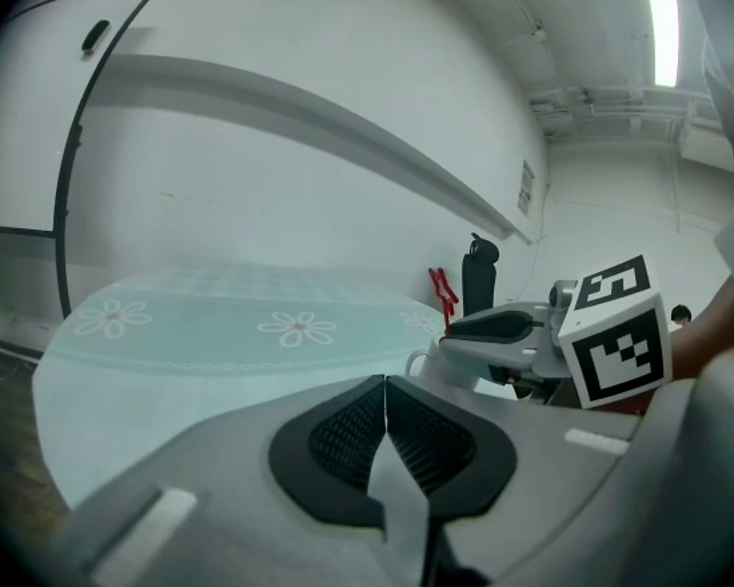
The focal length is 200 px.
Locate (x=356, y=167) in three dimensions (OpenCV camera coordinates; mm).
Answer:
(-64, -672, 958)

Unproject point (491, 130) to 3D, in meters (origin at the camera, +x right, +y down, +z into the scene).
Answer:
(1.009, -1.347, 1.162)

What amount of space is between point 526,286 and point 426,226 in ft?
6.727

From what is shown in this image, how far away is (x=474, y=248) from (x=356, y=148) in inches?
36.99

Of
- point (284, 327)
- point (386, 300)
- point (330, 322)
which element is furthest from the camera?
point (386, 300)

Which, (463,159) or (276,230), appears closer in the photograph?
(276,230)

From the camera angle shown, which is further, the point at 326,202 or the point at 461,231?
the point at 461,231

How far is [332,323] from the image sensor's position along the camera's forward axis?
485 millimetres

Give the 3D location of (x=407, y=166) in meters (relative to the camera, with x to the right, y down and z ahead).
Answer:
(0.246, -0.803, 1.103)

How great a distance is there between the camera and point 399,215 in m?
1.191

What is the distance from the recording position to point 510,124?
1272mm

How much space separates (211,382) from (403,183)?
128.4cm

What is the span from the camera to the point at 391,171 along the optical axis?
1.063 metres

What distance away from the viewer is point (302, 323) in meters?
0.452

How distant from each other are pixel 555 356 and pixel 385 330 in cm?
41.6

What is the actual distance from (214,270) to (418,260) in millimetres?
1192

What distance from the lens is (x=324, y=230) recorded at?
992mm

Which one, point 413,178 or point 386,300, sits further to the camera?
point 413,178

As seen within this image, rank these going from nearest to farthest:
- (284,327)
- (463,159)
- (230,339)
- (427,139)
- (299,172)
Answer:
(230,339) → (284,327) → (299,172) → (427,139) → (463,159)

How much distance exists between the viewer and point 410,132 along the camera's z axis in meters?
0.861

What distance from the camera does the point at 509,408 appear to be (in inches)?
2.43

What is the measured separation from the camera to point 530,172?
168.9 centimetres

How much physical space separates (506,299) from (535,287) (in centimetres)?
50.4
